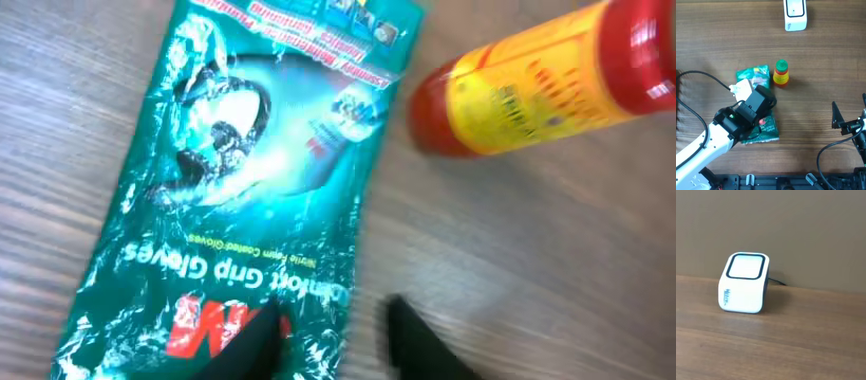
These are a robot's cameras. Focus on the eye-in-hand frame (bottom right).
the white scanner at (744, 283) breadth: 9cm
the white scanner at (744, 283) camera range: 51cm
